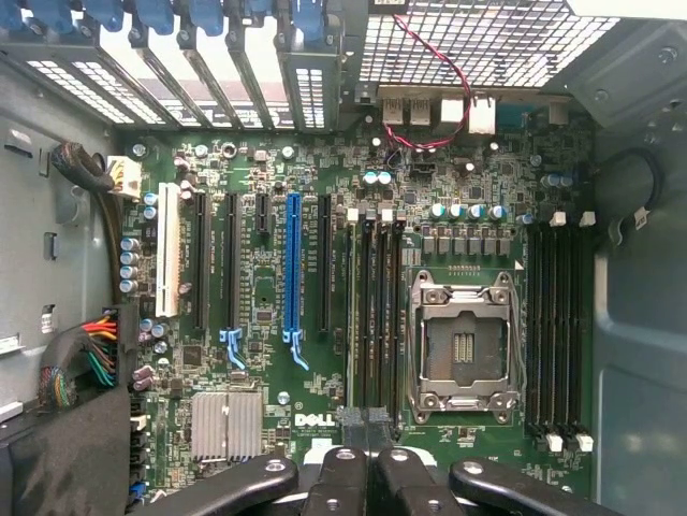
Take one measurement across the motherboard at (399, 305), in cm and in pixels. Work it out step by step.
Real size: about 31.0 cm
Edges: (139, 306), (589, 305)
Size in the image = sqrt((589 - 139)^2 + (306 - 305)^2) = 450 px
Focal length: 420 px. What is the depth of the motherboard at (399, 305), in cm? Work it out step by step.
Depth = focal length * real size / size in the image = 420 * 31.0 / 450 = 28.9 cm
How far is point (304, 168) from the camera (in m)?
0.290
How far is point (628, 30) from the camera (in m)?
0.191
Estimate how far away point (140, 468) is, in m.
0.279
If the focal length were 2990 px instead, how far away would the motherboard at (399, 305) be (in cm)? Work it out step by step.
Depth = focal length * real size / size in the image = 2990 * 31.0 / 450 = 206.0 cm
